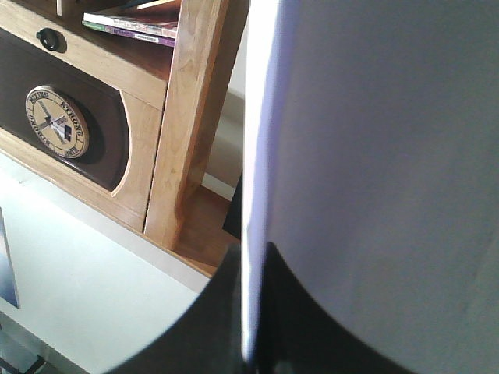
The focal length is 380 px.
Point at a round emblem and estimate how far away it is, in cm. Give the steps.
Pixel: (58, 122)
Edge pixels: (36, 88), (81, 156)
Size in pixels = sqrt((81 - 36)^2 + (156 - 88)^2) = 82 px
Actual size: about 15.6 cm
Distance from the camera = focal length * actual size / size in pixels = 380 * 15.6 / 82 = 72.3 cm
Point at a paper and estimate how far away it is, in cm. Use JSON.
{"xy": [374, 156], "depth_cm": 23.2}
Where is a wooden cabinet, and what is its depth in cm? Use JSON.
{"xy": [187, 117], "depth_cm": 64.9}
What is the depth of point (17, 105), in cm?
82.0
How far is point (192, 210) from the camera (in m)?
0.959
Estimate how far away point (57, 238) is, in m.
1.051
